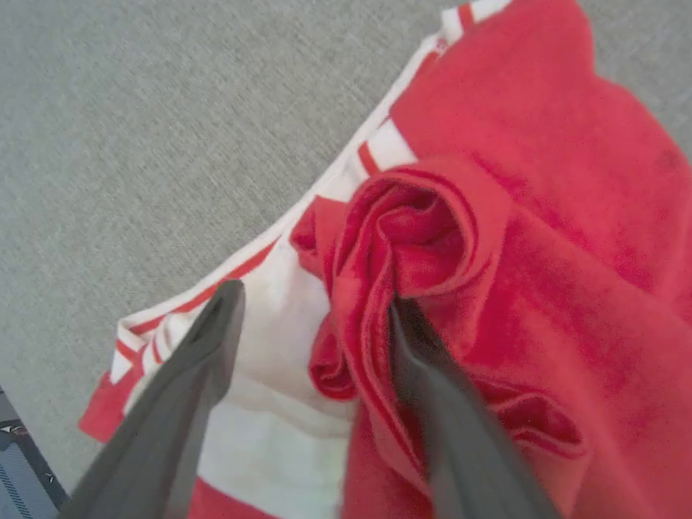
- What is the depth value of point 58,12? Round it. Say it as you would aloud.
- Fourteen centimetres
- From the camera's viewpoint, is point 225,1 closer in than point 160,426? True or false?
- False
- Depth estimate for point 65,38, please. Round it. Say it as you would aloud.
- Fourteen centimetres
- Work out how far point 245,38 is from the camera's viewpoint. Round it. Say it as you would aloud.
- Thirteen centimetres
